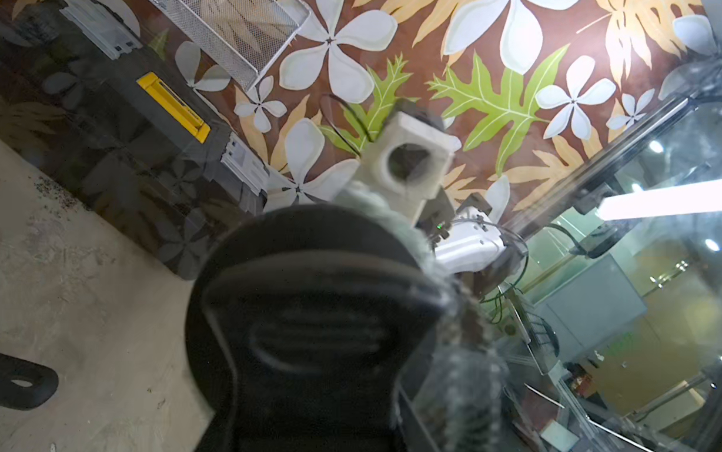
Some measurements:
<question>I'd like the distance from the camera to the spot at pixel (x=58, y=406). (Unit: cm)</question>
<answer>38.1 cm</answer>
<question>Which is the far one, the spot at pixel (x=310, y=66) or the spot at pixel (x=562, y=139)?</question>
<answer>the spot at pixel (x=562, y=139)</answer>
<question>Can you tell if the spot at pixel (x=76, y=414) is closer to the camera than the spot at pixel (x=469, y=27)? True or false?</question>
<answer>true</answer>
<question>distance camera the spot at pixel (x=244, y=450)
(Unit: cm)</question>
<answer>7.7 cm</answer>
